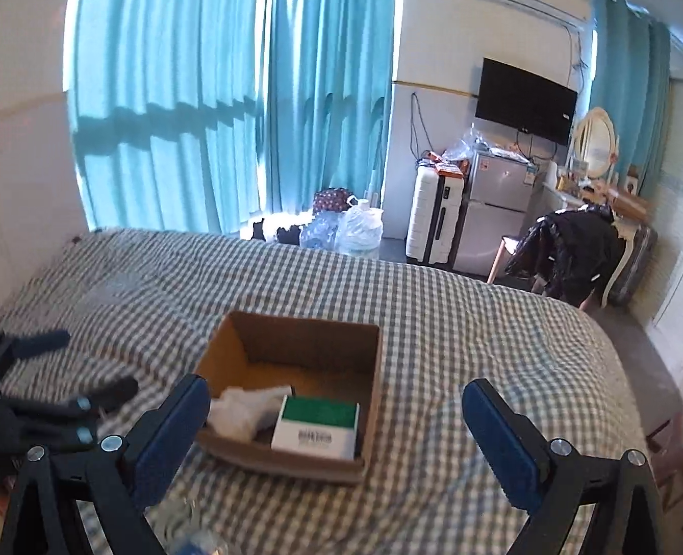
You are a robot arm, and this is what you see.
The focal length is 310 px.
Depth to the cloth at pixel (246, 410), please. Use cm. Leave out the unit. 36.3
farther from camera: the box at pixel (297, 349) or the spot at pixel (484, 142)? spot at pixel (484, 142)
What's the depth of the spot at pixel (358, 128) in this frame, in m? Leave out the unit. 2.099
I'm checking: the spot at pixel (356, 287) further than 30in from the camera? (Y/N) N
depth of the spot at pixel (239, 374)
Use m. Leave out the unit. 0.452
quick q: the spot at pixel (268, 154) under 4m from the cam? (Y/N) Y
